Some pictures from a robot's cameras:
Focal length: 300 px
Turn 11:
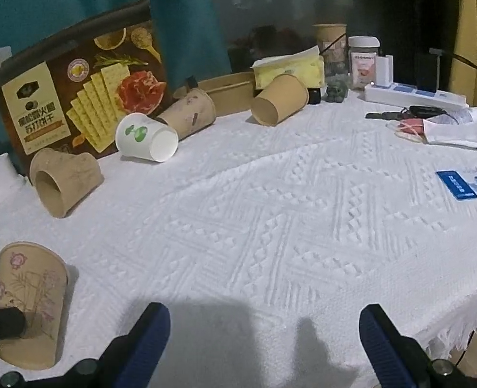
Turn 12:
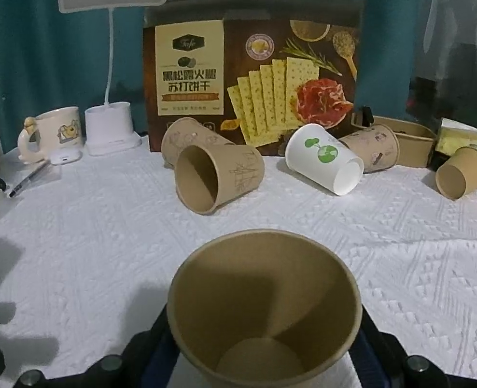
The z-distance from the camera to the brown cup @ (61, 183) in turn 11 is 333 millimeters.
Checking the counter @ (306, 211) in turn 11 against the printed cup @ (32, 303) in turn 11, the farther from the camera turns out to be the counter.
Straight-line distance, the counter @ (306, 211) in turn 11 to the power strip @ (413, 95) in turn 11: 341 millimeters.
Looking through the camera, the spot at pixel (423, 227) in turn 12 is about 283 millimeters away.
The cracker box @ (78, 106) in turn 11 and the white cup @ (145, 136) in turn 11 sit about 183 millimeters from each other.
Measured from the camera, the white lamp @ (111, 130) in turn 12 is 516 millimeters away.
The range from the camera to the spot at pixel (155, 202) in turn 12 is 340 millimeters.
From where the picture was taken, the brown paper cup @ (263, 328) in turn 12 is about 158 millimeters away.
